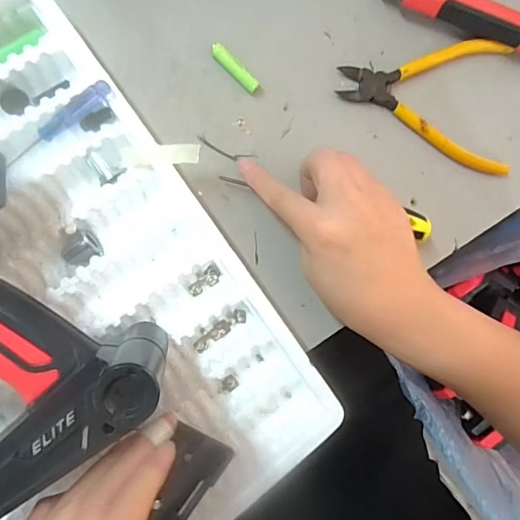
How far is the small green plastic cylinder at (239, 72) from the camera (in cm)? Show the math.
Edge pixels: (211, 46), (258, 92)
Real size across the view ≈ 4.8 cm
Size in the image = √((258 − 211)² + (92 − 46)²) = 66 px
Focal length ≈ 440 px
Distance = focal length × real size ÷ size in the image = 440 × 4.8 ÷ 66 = 32.0 cm
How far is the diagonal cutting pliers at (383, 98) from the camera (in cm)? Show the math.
Edge pixels: (337, 69), (508, 173)
Real size across the view ≈ 15.7 cm
Size in the image = √((508 − 337)² + (173 − 69)²) = 200 px
Distance = focal length × real size ÷ size in the image = 440 × 15.7 ÷ 200 = 34.5 cm
